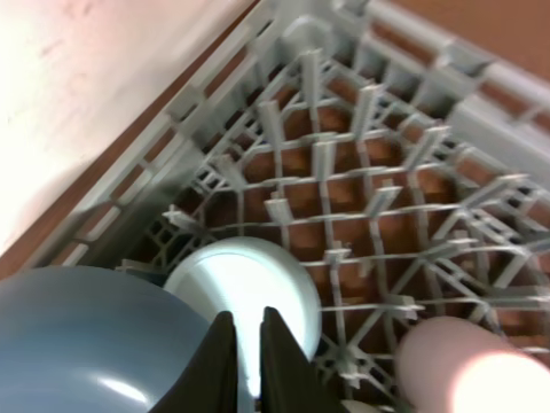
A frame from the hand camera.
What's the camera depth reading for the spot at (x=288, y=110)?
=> 13.9 inches from the camera.
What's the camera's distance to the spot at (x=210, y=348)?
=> Roughly 2.8 inches.
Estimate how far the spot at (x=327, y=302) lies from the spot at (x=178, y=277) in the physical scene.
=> The distance is about 5.1 inches.
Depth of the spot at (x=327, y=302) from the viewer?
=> It's about 12.2 inches away.
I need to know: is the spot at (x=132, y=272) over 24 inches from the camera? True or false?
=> false
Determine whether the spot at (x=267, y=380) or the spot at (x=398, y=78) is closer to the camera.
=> That would be the spot at (x=267, y=380).
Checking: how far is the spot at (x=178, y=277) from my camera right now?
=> That's 9.7 inches.
